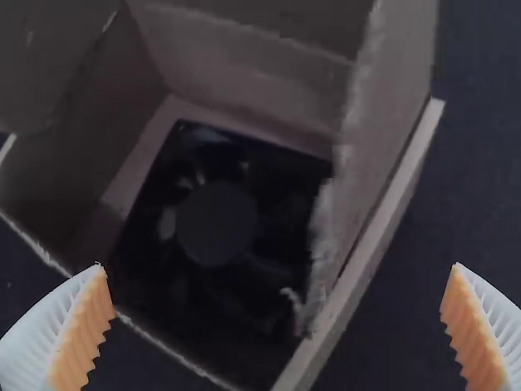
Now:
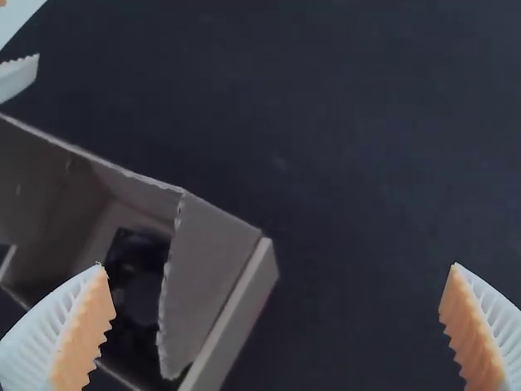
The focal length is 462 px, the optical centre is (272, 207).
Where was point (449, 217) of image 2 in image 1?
out of view
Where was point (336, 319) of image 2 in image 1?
[486, 259]
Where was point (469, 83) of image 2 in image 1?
out of view
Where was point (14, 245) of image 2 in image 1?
[13, 135]
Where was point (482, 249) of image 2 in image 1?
out of view
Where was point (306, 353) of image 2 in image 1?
hidden
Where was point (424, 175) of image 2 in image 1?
out of view
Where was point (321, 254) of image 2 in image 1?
[460, 170]
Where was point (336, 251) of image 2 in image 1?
[479, 167]
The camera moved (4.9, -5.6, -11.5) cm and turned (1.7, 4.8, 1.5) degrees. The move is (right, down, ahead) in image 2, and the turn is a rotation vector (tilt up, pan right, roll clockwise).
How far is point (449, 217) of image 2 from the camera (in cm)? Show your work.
Same point in image 1: out of view, so can't triangulate
Depth ~ 37.9 cm
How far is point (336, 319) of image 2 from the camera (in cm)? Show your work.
Same point in image 1: (486, 259)
Lens distortion: too large to triangulate
Depth ~ 35.1 cm
